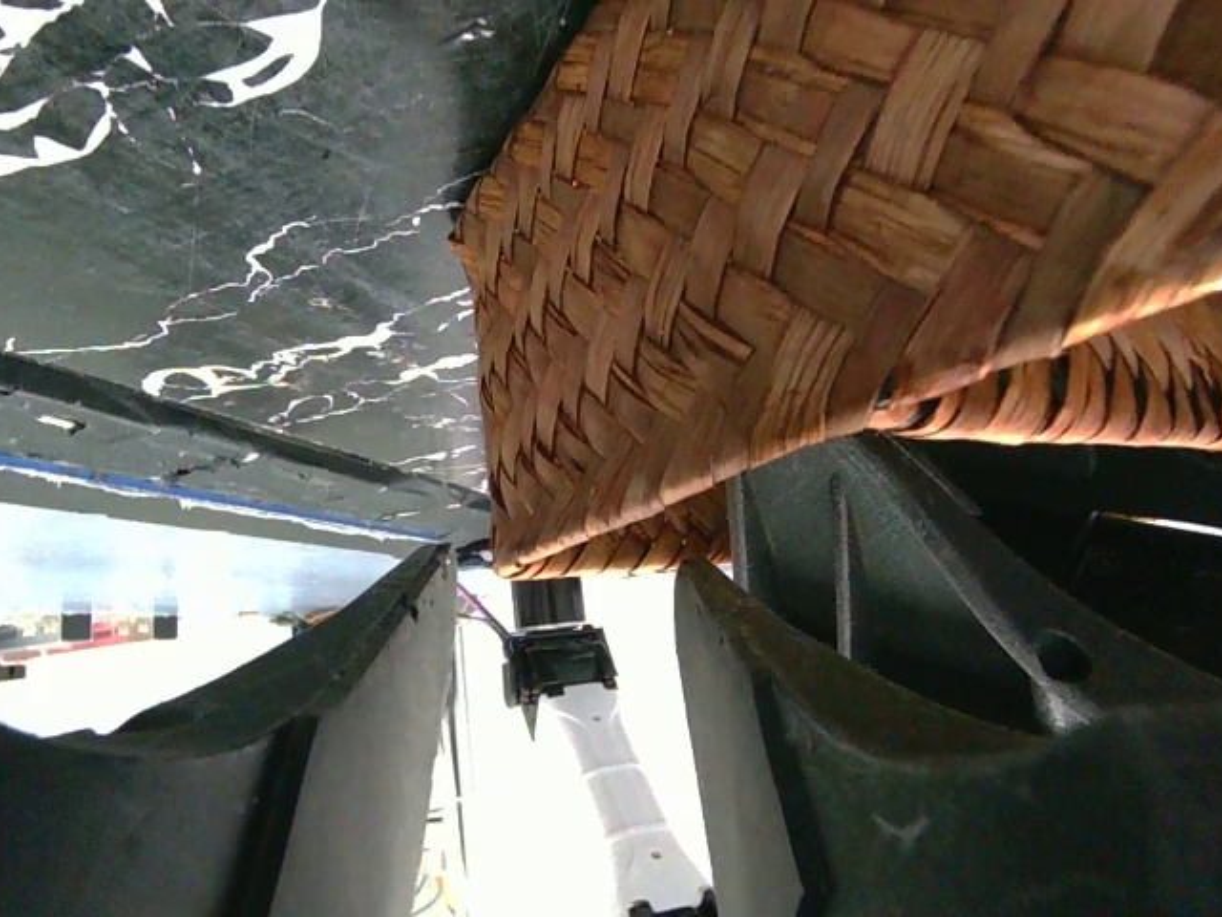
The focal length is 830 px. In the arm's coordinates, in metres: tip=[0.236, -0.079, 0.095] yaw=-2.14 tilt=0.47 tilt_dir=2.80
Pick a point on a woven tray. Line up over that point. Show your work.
Woven tray: pixel (995, 220)
Going straight down, the gripper lands at: (518, 172)
Error right in the image ≈ 0.043 m
Error up in the image ≈ 0.082 m (measured parallel to the ground, though from here the point appears below the landing spot)
Image right, in the arm's axes = (cos(yaw), sin(yaw)) = (cos(-2.14), sin(-2.14)) = (-0.539, -0.842)
Image up, in the arm's axes = (-sin(yaw), cos(yaw)) = (0.842, -0.539)
Move = error right × image right + error up × image up = 0.043 × (-0.539, -0.842) + 0.082 × (0.842, -0.539) = (0.046, -0.080) m
New position = tip + move = (0.236, -0.079) + (0.046, -0.080) = (0.282, -0.159) m
Length of the move = √(0.046² + (-0.080)²) = 0.092 m
Already lined up (within 0.02 m)? 0.092 ≥ 0.02, so no
